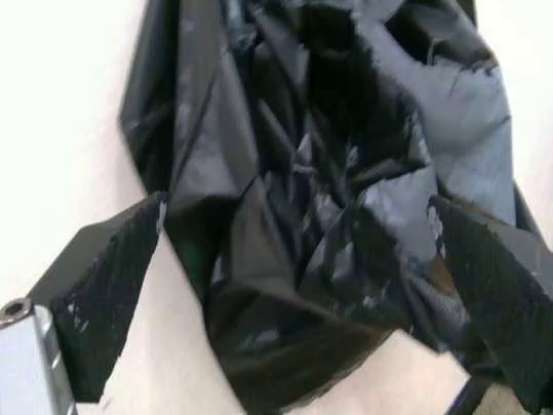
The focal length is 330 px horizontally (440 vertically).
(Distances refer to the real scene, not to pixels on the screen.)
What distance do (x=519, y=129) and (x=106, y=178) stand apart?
2.149 ft

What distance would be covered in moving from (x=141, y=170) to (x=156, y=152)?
0.016 m

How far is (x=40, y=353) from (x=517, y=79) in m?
0.692

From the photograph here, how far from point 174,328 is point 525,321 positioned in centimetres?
29.5

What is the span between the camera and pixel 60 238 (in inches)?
10.11

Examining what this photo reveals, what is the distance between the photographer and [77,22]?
0.240 metres

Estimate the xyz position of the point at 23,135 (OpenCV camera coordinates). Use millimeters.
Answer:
(-184, -39, 234)

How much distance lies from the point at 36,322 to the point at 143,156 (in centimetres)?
19.5

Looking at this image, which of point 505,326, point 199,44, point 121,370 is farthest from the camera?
point 121,370

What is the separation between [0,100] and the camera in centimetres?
22.4

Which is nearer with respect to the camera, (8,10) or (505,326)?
(505,326)

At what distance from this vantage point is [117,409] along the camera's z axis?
0.998ft

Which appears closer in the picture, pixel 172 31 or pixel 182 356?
pixel 172 31

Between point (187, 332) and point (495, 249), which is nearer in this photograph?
point (495, 249)

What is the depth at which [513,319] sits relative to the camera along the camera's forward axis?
0.276 ft

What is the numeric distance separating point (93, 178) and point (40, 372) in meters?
0.229

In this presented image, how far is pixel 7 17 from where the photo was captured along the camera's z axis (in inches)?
8.63

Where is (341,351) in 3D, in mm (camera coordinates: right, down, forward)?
(67, 113, 349)

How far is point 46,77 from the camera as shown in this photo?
0.236m

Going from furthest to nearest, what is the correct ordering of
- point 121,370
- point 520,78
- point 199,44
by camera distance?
point 520,78
point 121,370
point 199,44

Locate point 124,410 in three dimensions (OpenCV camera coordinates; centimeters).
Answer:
(-14.3, 14.3, 30.8)

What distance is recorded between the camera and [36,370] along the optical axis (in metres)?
0.062

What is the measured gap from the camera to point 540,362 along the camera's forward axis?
0.078m
